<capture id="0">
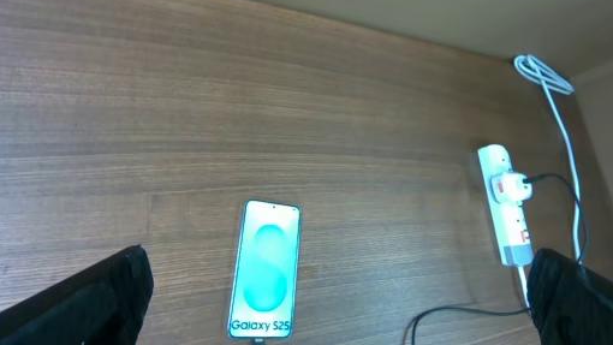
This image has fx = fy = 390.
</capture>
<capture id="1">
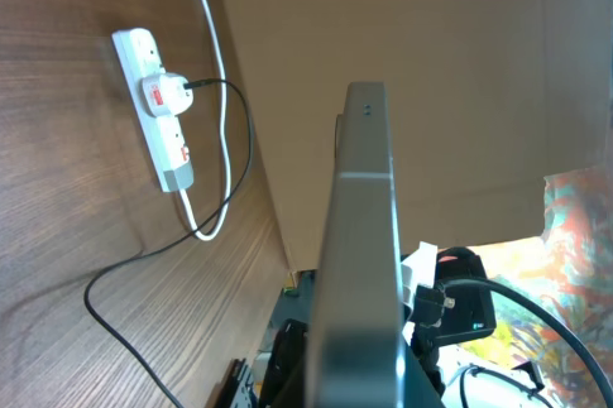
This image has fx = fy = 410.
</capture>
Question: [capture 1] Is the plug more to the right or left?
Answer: left

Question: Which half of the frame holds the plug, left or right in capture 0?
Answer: right

